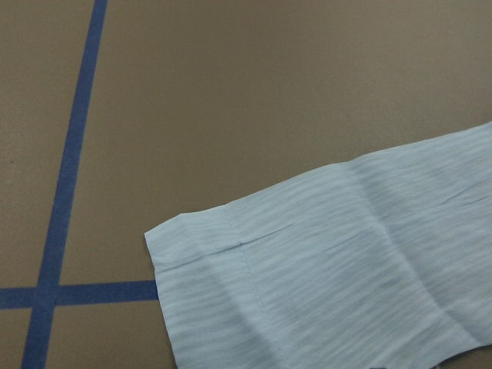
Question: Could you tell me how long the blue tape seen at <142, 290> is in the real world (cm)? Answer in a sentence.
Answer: The span of the blue tape seen at <142, 290> along its longest direction is 5 cm.

